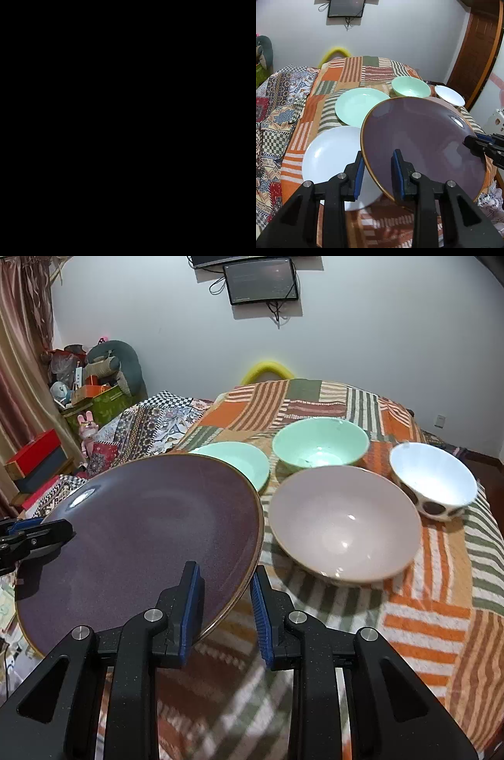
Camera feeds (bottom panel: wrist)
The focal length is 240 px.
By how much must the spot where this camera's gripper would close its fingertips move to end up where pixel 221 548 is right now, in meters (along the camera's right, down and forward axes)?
(-0.003, -0.016, 0.011)

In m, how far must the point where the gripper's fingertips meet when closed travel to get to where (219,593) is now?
0.014

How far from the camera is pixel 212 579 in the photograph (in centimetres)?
12.5

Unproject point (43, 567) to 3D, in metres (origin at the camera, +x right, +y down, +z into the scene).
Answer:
(-0.158, 0.046, 0.128)

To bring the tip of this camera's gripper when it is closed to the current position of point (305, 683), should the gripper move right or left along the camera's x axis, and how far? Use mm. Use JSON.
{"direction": "right", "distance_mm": 31}

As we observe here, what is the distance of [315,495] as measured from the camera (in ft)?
0.895

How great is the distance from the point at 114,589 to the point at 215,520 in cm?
8.1

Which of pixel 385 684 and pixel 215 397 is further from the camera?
pixel 215 397

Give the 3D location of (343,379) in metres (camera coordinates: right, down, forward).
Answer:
(0.604, -0.810, 1.291)

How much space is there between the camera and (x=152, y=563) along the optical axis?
142 millimetres

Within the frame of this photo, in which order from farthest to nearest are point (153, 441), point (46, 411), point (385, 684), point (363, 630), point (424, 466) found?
point (46, 411)
point (153, 441)
point (424, 466)
point (363, 630)
point (385, 684)

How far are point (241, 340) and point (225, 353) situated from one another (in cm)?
14.5

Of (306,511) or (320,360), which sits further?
(320,360)

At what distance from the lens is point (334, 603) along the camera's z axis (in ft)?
0.679

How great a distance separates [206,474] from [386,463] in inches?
12.02

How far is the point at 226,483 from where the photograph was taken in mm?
163

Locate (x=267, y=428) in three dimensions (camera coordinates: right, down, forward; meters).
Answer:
(0.045, -0.214, 0.621)

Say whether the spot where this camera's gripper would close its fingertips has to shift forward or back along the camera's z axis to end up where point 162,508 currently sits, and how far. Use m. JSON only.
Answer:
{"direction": "forward", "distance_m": 0.042}

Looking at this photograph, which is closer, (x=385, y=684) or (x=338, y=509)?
(x=385, y=684)

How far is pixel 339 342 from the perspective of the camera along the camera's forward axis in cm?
112.4

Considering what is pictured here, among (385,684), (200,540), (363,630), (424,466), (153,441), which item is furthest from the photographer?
(153,441)

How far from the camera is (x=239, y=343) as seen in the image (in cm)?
124.8

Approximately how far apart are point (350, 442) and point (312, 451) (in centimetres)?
7.0

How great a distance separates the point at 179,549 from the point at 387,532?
209 mm

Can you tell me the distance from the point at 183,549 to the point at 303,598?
5.19 inches

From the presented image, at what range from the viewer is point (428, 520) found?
0.826 feet

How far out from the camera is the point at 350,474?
10.57 inches
